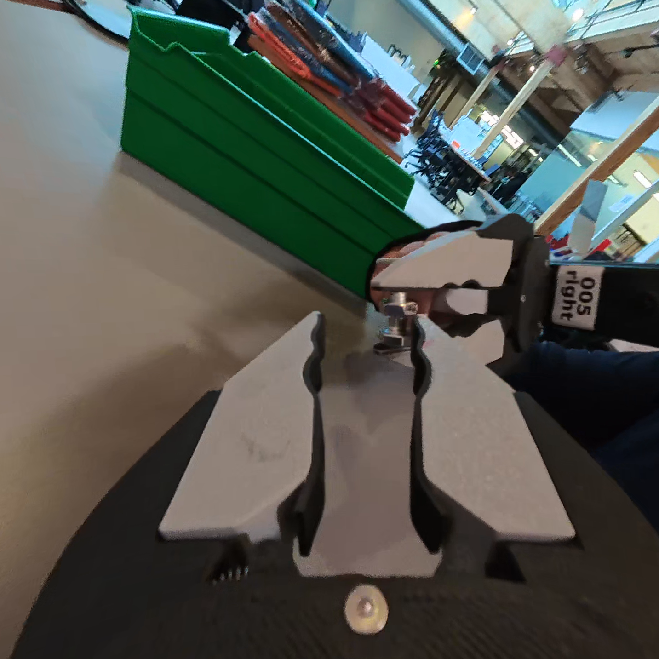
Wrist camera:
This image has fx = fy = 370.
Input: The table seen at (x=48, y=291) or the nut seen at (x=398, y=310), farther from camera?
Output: table
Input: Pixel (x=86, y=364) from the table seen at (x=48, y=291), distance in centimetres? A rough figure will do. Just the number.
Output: 5
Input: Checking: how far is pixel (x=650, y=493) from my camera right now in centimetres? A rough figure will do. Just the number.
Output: 28
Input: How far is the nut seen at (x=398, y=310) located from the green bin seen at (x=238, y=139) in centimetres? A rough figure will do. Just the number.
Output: 26
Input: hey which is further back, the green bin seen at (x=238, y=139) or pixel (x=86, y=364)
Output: green bin seen at (x=238, y=139)
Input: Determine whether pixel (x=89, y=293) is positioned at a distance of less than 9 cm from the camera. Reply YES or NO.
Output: NO
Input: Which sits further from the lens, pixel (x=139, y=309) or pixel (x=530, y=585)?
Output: pixel (x=139, y=309)
